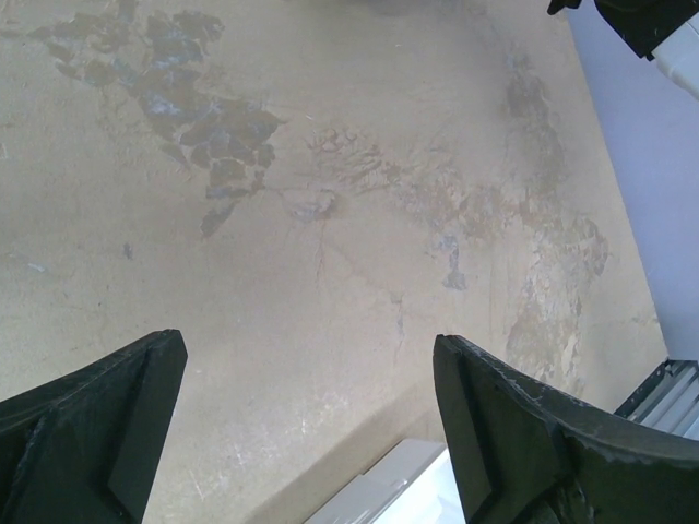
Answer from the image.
Given the surface at <300, 274> and the surface at <407, 90>, the farther one from the lens is the surface at <407, 90>.
The depth at the surface at <126, 161> is 31.6cm.
The surface at <250, 86> lies at roughly 37.3cm from the camera.
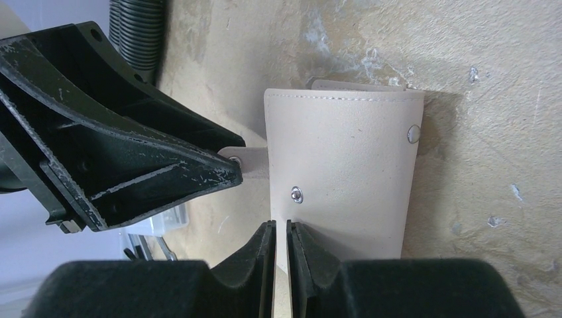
Given the surface at <254, 44> and the surface at <265, 152>, the farther one from the lens is the surface at <254, 44>.
The depth at the surface at <72, 36> is 15.6cm.
The surface at <405, 246> lies at roughly 13.4cm from the camera.
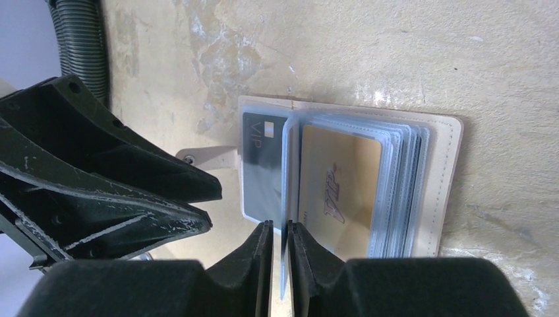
Given the surface at <261, 36> and the surface at <6, 219>, the farther one from the lens is the surface at <261, 36>.
The depth at the surface at <343, 109> is 16.8cm.
The surface at <375, 120> lies at roughly 14.8cm from the camera.
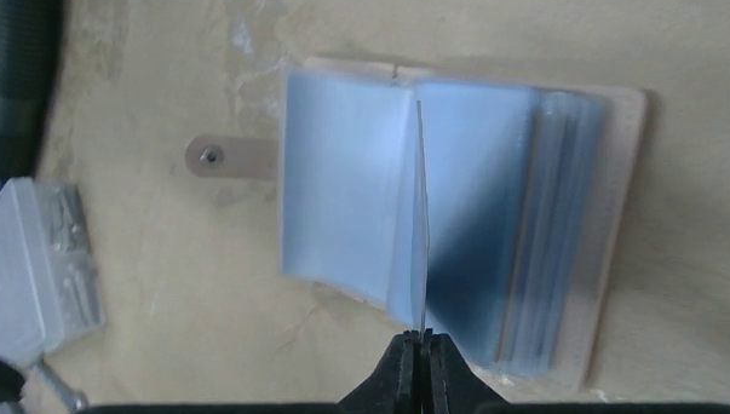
Given the surface at <610, 219> and the surface at <367, 92>, the farther one from the lens is the surface at <367, 92>.
The depth at the surface at <613, 356> is 16.7cm.
The surface at <299, 217> lies at roughly 25.8cm from the camera.
